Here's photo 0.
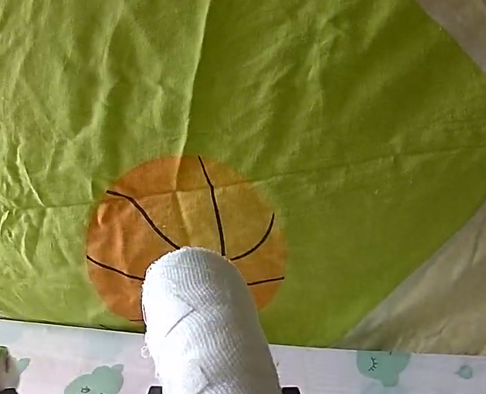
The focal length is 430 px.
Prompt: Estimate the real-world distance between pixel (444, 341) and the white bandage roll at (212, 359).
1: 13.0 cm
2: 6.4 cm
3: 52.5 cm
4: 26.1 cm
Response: 4

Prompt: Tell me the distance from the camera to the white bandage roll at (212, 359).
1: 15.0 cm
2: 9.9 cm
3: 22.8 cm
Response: 2

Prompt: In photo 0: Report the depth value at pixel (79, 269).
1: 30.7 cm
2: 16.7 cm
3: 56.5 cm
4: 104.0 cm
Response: 1

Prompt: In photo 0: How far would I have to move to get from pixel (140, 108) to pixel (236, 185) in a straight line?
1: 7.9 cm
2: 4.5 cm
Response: 1

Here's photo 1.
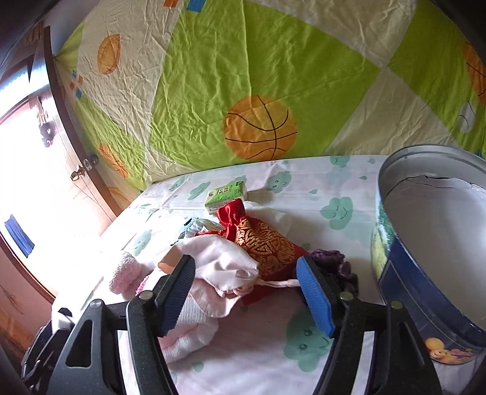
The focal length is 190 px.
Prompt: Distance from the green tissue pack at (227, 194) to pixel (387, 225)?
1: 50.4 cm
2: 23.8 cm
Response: 2

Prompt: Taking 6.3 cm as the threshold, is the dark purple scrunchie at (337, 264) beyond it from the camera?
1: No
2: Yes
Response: 2

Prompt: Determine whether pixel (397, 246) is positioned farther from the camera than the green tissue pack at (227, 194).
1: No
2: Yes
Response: 1

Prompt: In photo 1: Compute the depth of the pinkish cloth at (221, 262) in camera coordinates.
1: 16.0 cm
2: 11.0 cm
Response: 1

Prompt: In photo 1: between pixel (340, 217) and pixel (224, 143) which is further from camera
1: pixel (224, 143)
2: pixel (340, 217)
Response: 1

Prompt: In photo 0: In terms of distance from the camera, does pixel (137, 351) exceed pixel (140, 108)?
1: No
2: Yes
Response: 2

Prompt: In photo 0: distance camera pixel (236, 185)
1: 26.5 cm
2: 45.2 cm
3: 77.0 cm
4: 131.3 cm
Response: 1

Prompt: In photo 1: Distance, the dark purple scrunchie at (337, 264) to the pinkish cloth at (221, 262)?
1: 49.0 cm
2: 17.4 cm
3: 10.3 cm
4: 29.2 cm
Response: 3

